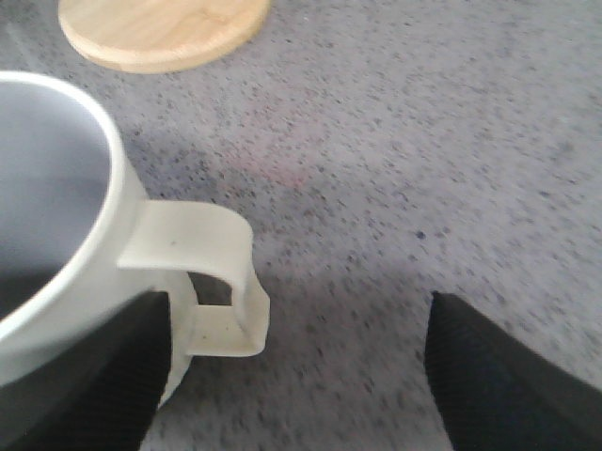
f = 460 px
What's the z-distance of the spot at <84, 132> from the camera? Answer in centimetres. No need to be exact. It's about 13 cm away.
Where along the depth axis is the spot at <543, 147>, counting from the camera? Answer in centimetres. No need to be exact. 23 cm.
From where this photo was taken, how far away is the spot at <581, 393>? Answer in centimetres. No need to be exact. Estimated at 7 cm.
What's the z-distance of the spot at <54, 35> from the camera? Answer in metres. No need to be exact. 0.29 m, roughly.
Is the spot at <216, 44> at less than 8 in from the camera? No.
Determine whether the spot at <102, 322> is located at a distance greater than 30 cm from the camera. No.
